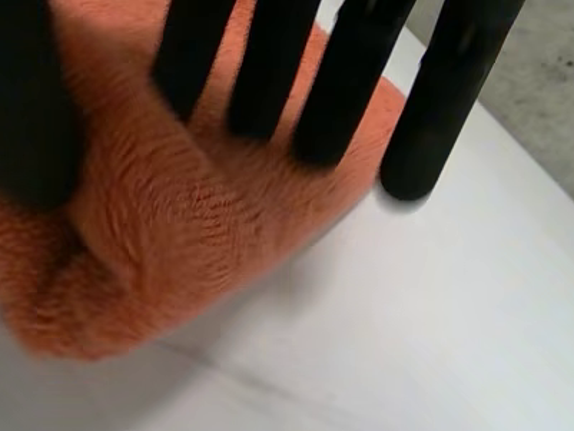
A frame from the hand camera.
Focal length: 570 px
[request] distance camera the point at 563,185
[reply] Close to 57.8 cm.
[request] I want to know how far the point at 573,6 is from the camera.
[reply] It's 53.8 cm away.
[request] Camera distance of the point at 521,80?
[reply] 57.3 cm.
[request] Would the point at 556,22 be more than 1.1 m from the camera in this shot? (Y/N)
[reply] N
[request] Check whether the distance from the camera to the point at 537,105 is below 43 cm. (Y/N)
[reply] N
